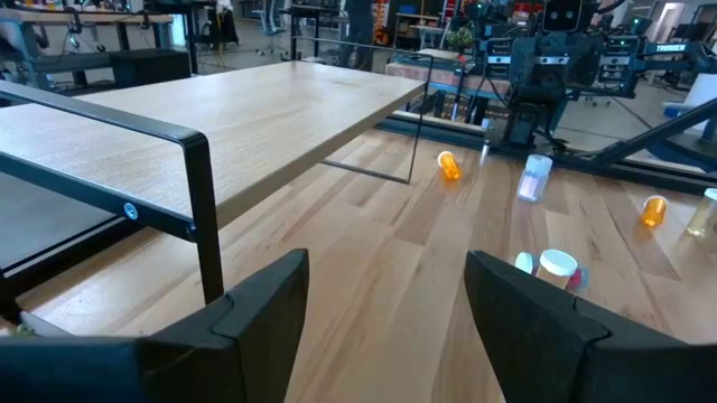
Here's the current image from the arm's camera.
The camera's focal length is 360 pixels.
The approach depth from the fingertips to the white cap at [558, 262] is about 16 centimeters.
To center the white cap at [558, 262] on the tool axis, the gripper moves 15 centimeters right and 9 centimeters down.
